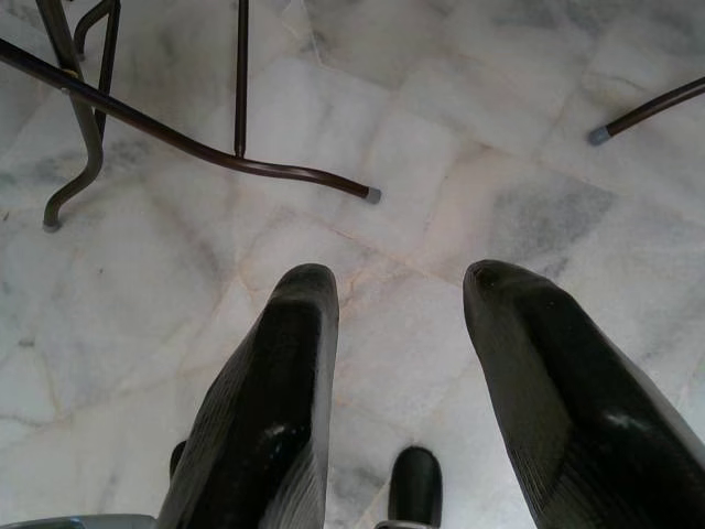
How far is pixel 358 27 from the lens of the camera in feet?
2.991

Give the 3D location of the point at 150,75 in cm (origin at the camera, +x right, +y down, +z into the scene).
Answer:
(-43.9, -40.2, 95.7)

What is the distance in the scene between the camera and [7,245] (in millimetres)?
900

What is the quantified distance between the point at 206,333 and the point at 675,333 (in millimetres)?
721

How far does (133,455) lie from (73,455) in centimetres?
11.1

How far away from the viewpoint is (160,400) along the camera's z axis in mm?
734

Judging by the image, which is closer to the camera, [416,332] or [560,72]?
[416,332]

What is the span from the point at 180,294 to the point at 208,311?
67mm

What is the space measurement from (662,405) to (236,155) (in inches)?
26.84

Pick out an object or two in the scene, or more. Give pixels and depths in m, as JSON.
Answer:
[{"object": "table leg", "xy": [165, 132], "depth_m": 0.622}, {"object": "pale stone floor", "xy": [463, 132], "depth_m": 0.800}]

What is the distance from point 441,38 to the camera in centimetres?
87.8

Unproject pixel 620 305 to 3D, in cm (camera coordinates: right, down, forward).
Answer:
(39.7, 6.5, 66.6)

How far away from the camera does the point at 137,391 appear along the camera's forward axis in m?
0.747

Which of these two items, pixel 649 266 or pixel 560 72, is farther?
pixel 560 72

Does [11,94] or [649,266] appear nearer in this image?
[649,266]

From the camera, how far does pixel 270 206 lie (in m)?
0.812

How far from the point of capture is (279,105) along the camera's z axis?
881mm

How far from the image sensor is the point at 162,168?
88.6 cm
